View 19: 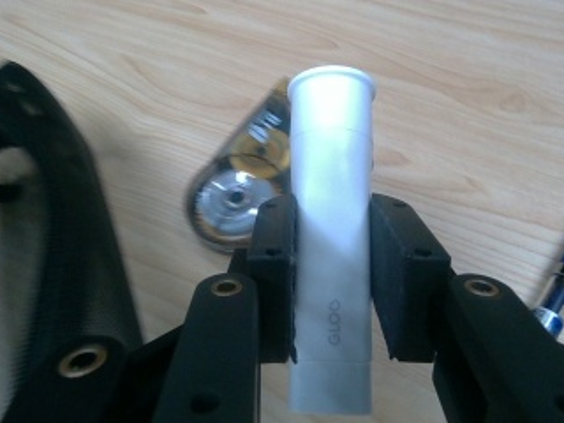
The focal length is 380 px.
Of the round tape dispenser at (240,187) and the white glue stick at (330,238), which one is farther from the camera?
The round tape dispenser.
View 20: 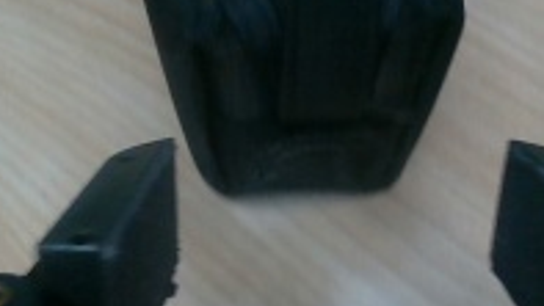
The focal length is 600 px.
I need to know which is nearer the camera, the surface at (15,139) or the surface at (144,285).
The surface at (144,285).
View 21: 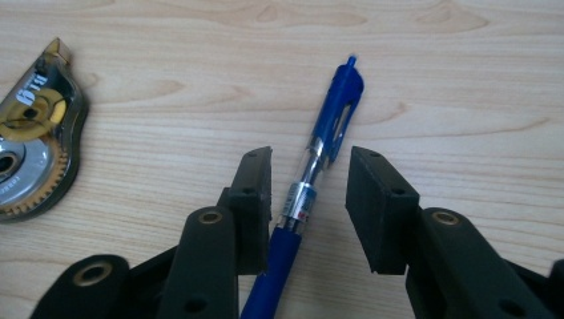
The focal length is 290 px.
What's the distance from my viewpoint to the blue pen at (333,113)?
13.3 centimetres.
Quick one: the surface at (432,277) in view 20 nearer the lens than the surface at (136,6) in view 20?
Yes.
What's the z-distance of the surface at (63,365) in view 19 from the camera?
5.8 centimetres.
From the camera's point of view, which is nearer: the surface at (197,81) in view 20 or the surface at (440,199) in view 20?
The surface at (197,81) in view 20.
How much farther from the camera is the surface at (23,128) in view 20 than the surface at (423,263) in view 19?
11.5 centimetres.
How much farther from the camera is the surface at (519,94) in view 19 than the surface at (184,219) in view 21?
7.3 centimetres.
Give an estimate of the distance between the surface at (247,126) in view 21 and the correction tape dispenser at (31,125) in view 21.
10.2 centimetres.
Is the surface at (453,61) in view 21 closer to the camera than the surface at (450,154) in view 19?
Yes.
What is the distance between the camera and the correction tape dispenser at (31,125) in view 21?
13.6 centimetres.
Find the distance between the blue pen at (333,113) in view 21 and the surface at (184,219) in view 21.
8.2 centimetres.
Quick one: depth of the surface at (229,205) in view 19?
17.2 centimetres.
